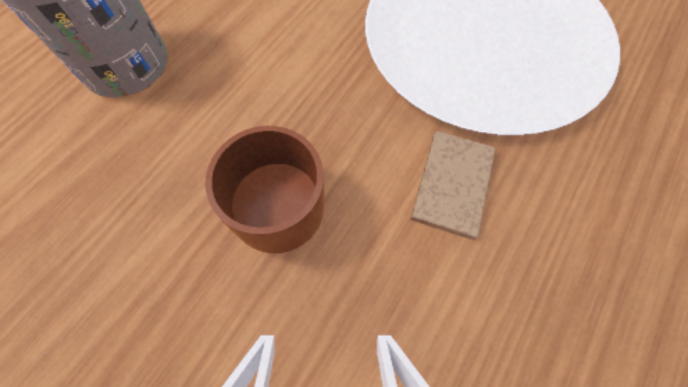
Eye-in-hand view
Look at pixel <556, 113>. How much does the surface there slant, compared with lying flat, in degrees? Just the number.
22

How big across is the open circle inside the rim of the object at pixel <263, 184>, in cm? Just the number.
6.2

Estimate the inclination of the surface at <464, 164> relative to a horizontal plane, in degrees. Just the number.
0

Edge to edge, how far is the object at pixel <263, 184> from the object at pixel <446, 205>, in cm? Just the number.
6.1

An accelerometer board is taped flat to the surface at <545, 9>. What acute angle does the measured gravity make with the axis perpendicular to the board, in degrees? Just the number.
2

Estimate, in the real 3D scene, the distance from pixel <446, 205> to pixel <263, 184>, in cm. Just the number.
12.9

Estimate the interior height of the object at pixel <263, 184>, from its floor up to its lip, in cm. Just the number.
4.5

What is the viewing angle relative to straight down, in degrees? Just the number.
22

